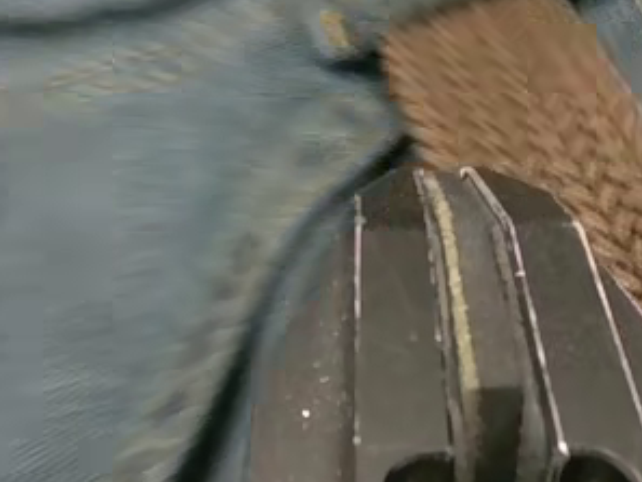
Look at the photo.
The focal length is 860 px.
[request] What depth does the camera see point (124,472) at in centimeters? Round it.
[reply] 12 cm.
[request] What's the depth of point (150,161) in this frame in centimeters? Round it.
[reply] 15 cm.
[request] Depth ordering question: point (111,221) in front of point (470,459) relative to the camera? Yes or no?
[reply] No.
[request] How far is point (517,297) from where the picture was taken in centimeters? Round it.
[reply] 7 cm.
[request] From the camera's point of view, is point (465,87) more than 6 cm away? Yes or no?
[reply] Yes.
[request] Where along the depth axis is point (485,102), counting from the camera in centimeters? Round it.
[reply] 13 cm.
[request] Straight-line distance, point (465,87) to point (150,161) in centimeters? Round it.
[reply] 6 cm.
